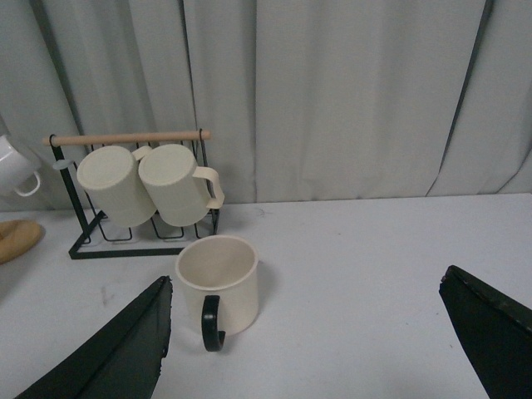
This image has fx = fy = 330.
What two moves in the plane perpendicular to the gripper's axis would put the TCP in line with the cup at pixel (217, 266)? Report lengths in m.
left: 0.074 meters, down: 0.221 meters
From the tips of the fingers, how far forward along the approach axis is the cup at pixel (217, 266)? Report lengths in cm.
roughly 26.1 centimeters
